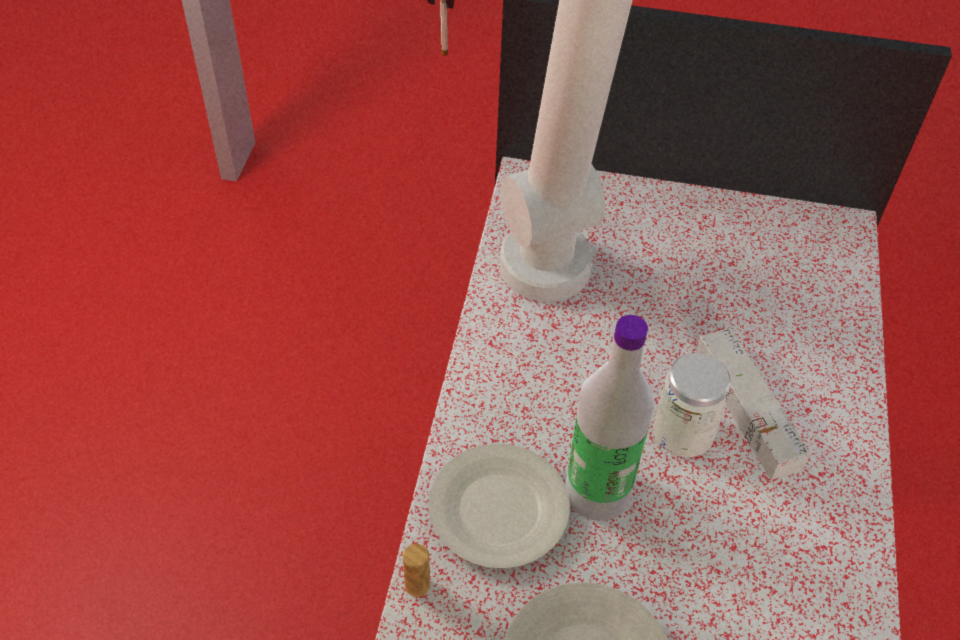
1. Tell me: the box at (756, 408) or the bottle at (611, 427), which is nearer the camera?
The bottle.
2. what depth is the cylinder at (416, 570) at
1.11 metres.
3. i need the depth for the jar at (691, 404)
1.20 metres.
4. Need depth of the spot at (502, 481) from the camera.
1.25 metres.
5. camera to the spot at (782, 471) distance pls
1.25 metres.
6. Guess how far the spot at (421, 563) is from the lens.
1.11 metres.
